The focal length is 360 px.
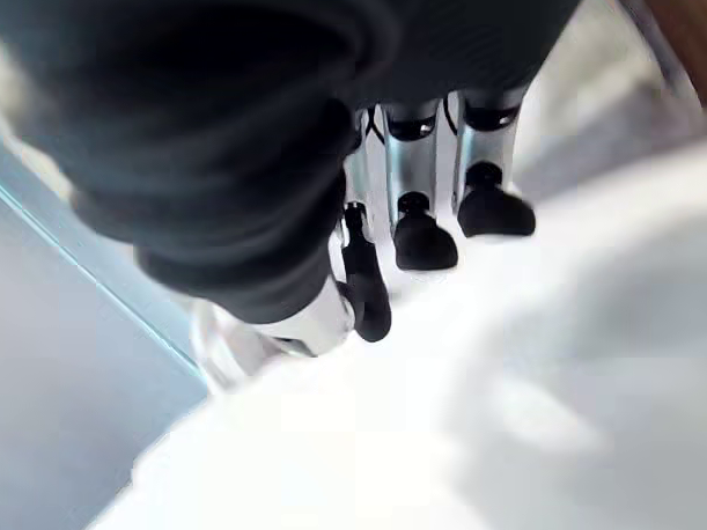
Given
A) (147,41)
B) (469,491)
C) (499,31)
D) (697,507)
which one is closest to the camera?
(147,41)

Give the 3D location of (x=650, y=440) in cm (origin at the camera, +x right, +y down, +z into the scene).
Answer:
(10.4, 6.1, 12.9)

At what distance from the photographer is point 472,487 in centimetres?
15.1

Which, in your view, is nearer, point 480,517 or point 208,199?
point 208,199

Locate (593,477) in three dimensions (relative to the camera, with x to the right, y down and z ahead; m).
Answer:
(0.086, 0.076, 0.131)

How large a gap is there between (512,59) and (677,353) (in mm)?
136

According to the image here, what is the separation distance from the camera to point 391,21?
2.24 inches

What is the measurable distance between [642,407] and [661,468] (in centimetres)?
2.2

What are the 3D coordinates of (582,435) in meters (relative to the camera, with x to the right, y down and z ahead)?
(0.088, 0.066, 0.142)

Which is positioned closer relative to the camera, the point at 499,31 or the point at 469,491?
the point at 499,31

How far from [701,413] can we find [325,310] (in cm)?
13.3

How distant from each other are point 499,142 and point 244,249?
99mm

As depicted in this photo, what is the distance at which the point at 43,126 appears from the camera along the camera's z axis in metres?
0.051

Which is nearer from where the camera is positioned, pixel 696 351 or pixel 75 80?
pixel 75 80

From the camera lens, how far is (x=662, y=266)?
6.55 inches

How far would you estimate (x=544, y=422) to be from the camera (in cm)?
15.4

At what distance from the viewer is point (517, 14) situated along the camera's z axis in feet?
0.216

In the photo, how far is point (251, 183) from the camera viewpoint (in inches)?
2.37

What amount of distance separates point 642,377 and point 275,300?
0.483 ft

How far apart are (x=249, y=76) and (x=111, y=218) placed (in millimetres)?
36

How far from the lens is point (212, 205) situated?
0.060 m

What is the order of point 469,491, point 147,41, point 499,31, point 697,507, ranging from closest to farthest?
point 147,41
point 499,31
point 697,507
point 469,491

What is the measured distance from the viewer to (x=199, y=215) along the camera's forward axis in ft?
0.202
